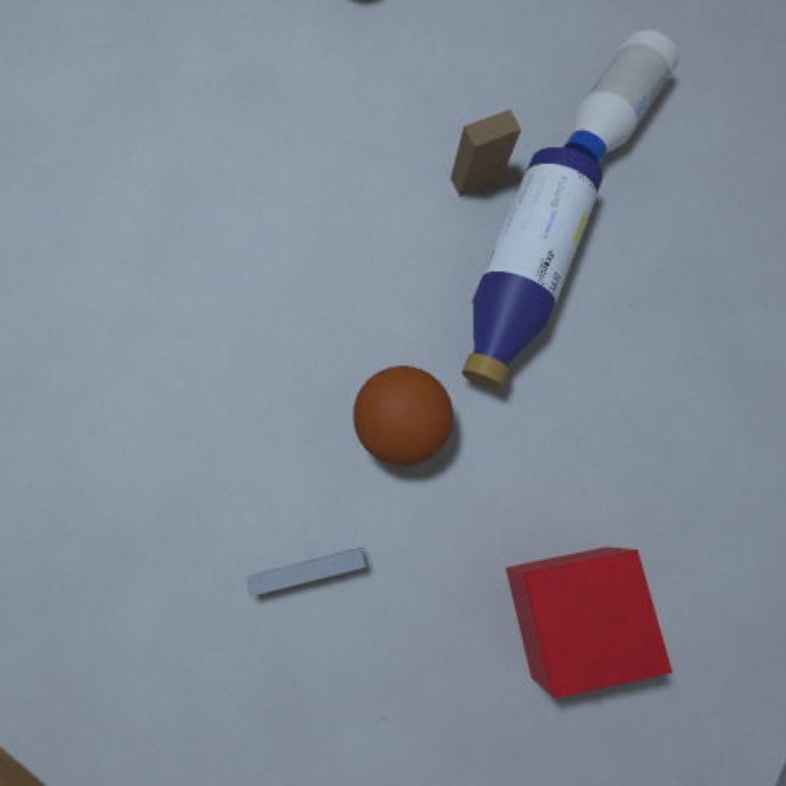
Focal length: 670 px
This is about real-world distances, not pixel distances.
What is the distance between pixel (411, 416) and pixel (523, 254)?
5 inches

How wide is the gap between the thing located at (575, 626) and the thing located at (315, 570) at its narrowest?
4 inches

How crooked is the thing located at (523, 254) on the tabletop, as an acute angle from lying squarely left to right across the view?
67°

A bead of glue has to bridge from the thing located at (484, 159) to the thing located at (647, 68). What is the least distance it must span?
2 inches

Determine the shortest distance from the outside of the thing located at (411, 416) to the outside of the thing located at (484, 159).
6 inches

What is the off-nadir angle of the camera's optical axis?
11°

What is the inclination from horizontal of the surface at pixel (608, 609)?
0°

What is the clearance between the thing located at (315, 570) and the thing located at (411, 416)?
2 inches

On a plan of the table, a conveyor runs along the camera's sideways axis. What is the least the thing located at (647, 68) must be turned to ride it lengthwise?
56°

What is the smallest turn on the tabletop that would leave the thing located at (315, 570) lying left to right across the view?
14°

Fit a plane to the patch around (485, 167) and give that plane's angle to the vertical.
0°

